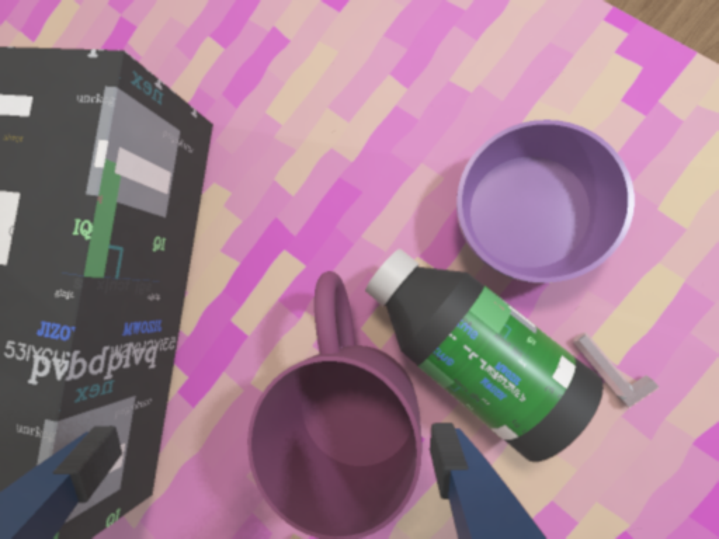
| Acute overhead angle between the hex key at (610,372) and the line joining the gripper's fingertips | 54 degrees |
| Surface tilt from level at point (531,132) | 83 degrees |
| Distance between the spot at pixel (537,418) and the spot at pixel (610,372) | 68 millimetres |
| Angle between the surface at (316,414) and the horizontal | 0 degrees |
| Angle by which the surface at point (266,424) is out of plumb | 1 degree |
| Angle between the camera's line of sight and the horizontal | 79 degrees |
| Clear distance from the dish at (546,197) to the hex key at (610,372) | 35 millimetres |
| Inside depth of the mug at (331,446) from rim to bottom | 63 millimetres |
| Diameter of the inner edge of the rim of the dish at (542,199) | 79 millimetres |
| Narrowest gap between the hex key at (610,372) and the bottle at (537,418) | 13 millimetres |
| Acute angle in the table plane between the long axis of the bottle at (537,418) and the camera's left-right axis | 40 degrees |
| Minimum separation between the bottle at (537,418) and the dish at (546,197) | 10 millimetres |
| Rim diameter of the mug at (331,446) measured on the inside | 72 millimetres |
